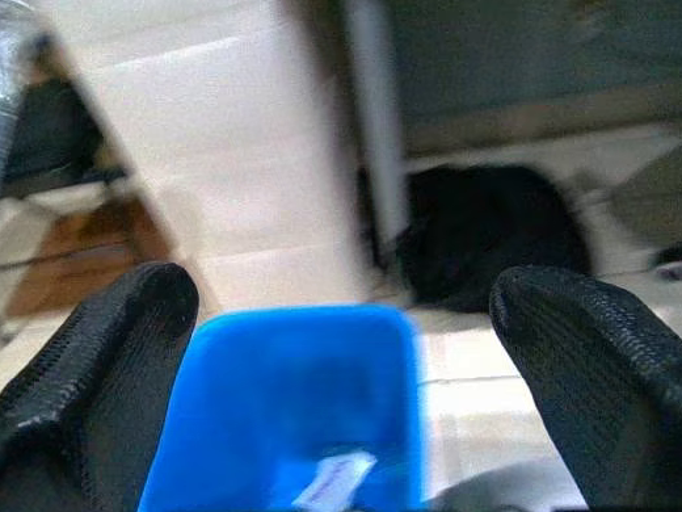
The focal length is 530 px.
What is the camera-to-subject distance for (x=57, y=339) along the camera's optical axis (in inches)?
2.63

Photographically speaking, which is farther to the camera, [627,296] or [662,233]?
[662,233]

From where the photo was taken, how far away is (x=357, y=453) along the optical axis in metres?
0.760

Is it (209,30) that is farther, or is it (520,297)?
(209,30)

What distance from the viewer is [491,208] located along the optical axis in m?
0.902

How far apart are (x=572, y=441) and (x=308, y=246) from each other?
73.4cm

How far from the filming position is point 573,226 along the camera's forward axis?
2.845ft

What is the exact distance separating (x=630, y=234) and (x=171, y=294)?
97.9cm

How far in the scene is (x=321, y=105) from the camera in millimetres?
695

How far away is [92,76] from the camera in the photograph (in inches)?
23.89

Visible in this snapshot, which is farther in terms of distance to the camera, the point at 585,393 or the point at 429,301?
the point at 429,301

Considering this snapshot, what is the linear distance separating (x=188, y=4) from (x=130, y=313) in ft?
1.853

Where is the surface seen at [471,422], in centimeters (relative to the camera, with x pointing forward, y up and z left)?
(79.8, -24.4, -19.1)

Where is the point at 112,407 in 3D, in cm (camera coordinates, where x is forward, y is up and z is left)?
(6.5, -1.9, 2.9)

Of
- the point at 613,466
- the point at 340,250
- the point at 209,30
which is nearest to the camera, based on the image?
the point at 613,466

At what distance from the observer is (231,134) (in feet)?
2.175

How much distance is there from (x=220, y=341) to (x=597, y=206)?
0.736m

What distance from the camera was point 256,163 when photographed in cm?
69.6

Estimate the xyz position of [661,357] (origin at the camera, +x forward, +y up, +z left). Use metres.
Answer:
(0.065, -0.012, -0.038)

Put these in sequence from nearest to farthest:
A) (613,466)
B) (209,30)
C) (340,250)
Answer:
1. (613,466)
2. (209,30)
3. (340,250)

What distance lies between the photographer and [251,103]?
632 mm

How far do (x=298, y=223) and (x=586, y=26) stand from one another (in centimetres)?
68.3
